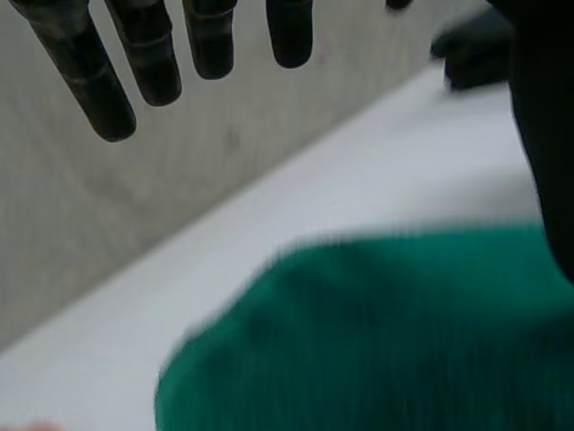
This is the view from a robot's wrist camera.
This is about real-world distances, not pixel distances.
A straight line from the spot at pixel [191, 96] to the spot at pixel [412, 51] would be 41.6 centimeters long.
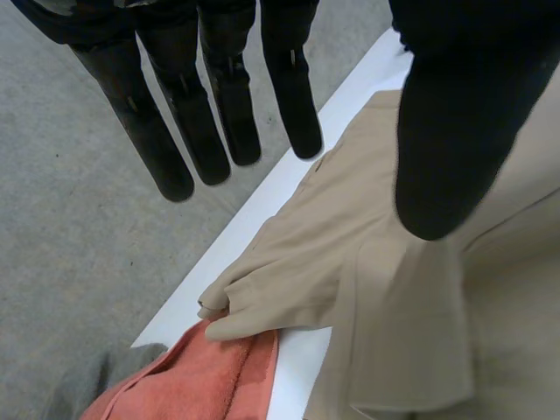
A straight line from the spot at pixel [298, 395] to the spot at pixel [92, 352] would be 51.0 centimeters long.
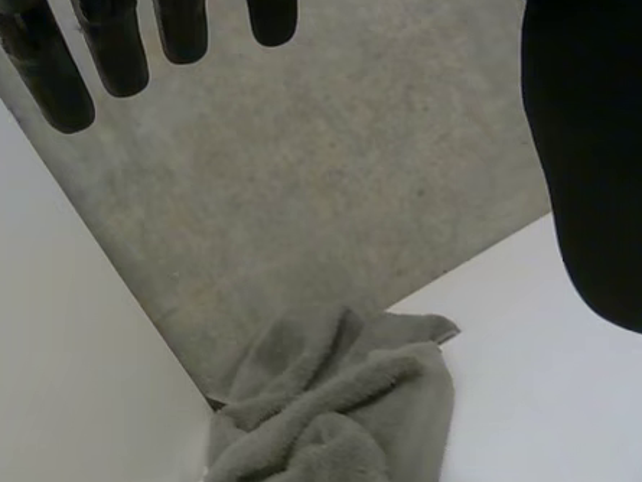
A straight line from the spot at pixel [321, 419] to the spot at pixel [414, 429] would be 6.7 centimeters long.
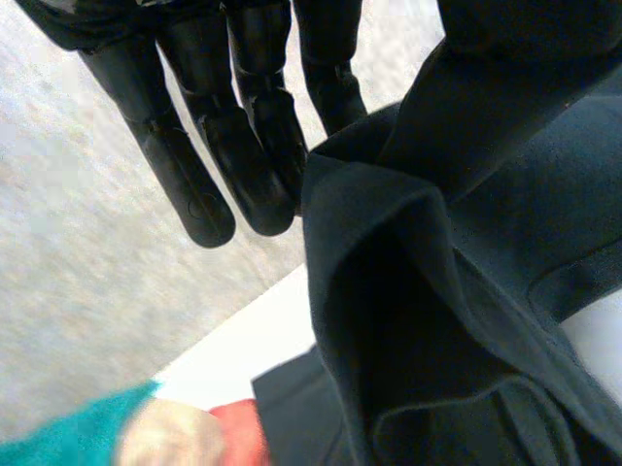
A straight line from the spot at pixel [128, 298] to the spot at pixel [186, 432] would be 35.6 centimeters long.
